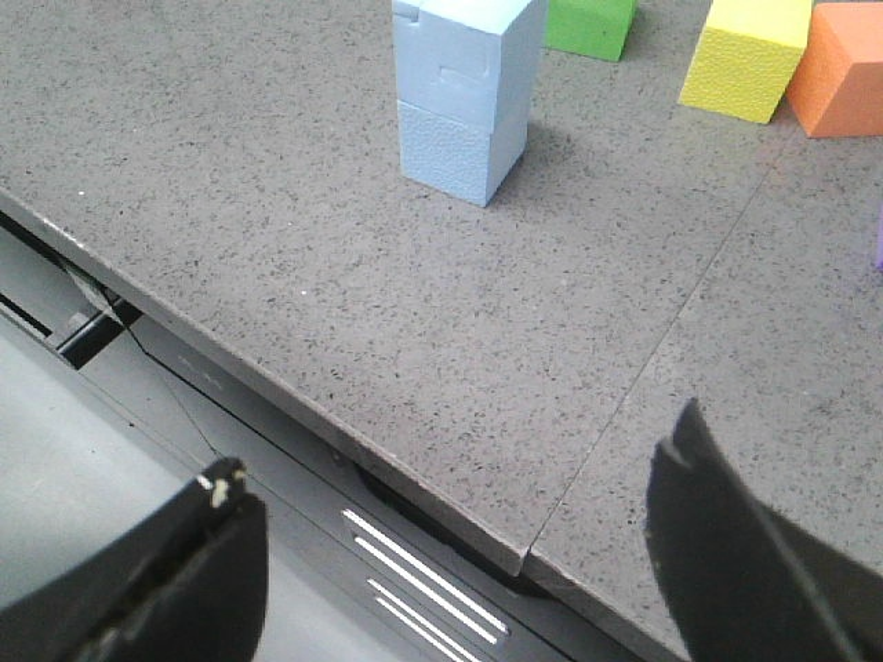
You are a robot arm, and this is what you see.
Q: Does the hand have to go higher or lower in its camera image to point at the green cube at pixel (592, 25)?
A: up
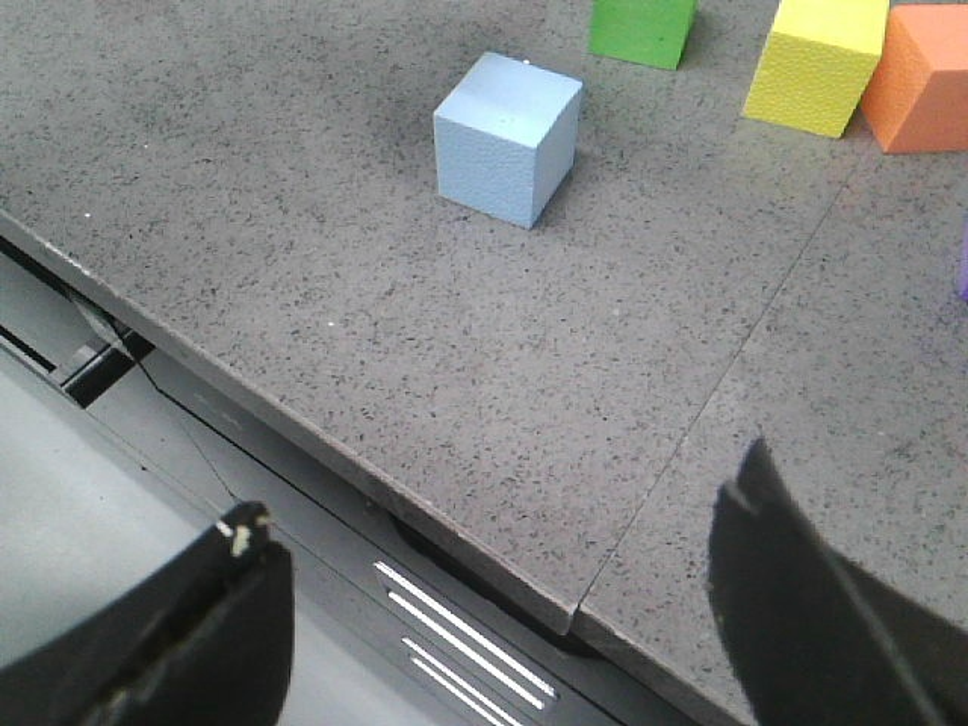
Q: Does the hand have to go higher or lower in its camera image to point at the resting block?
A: up
